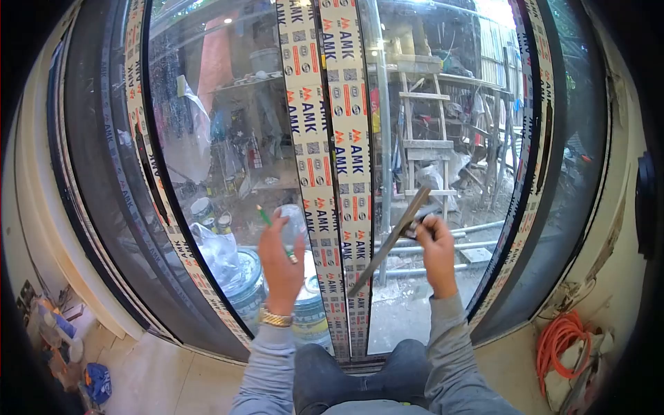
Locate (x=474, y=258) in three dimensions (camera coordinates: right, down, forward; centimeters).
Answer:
(117.6, 42.7, 139.1)

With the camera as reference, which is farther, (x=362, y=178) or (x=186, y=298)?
(x=186, y=298)

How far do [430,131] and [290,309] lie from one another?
252.3 cm

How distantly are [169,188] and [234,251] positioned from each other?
0.442 metres

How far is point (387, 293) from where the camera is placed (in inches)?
55.55

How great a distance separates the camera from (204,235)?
702 mm

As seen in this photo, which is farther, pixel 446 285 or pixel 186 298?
pixel 186 298

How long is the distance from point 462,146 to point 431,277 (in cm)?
338.9

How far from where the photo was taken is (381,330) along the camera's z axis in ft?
3.758

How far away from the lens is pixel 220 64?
152.6cm

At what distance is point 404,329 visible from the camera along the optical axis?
1.100 meters

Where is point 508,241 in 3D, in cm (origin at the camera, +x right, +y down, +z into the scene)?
(46.7, 9.4, 40.2)

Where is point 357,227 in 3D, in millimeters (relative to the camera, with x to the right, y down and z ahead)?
(60, 45, 444)

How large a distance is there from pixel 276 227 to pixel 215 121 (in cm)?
205.0

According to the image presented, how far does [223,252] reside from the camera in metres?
0.728

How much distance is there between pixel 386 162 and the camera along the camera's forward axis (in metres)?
1.015

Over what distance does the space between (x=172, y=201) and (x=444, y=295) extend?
563 millimetres

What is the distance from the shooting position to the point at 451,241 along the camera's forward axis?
0.336m

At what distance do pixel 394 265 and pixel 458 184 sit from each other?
1.727 m

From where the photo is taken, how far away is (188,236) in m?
0.405
